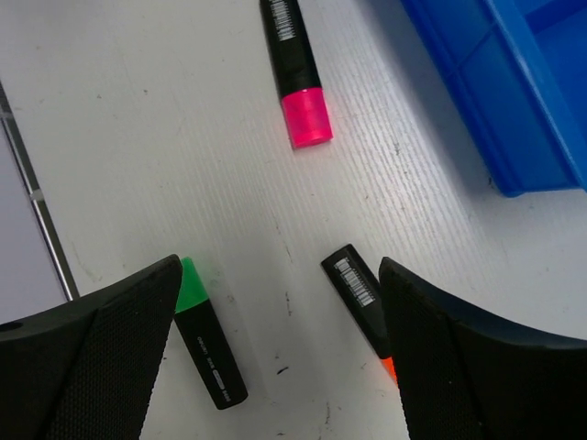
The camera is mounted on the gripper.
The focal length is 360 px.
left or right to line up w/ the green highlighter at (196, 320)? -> For the green highlighter at (196, 320), it's left.
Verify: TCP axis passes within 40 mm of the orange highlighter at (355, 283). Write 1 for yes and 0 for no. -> 0
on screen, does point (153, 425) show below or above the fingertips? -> Point (153, 425) appears below the fingertips in the image.
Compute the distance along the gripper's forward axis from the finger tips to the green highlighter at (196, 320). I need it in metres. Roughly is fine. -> 0.02 m or so.
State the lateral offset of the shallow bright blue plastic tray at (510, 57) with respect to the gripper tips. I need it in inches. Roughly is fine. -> 4 in right, roughly.
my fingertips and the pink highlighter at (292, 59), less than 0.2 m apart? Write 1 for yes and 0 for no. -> 1
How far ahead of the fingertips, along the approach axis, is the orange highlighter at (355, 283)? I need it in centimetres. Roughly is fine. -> The orange highlighter at (355, 283) is 3 cm ahead.
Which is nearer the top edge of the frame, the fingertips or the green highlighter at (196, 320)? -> The fingertips are nearer the top of the frame than the green highlighter at (196, 320).
